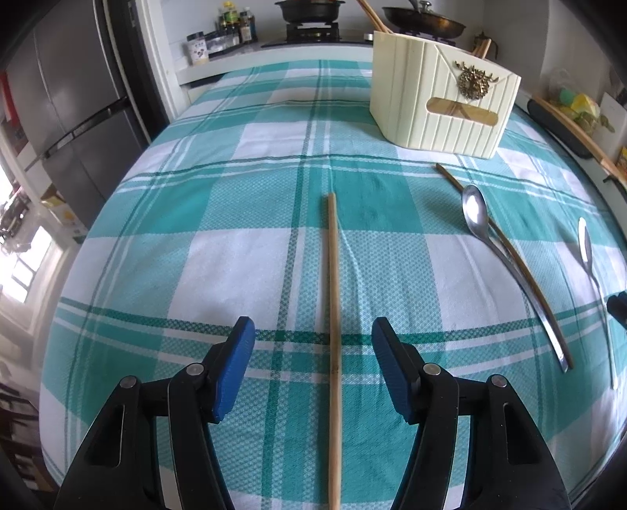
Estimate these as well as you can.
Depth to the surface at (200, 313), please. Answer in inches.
5.6
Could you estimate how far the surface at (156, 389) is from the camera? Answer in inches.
2.6
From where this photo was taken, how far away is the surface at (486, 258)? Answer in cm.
15.3
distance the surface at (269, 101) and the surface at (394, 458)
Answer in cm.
45.4
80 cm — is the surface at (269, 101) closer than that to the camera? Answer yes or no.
Yes.
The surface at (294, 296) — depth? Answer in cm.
14.6
